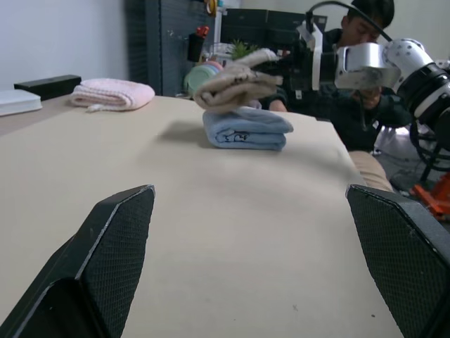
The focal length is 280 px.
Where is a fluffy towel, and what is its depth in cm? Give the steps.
Pixel: (99, 94)
Edges: (70, 95), (154, 93)
Size in the image = sqrt((154 - 70)**2 + (95 - 93)**2) = 84 px
Physical size ~ 19.2 cm
Depth = focal length * physical size / size in the image = 280 * 19.2 / 84 = 64.0 cm
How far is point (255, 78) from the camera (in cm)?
44.6
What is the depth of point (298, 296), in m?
0.22
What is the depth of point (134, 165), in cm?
39.7
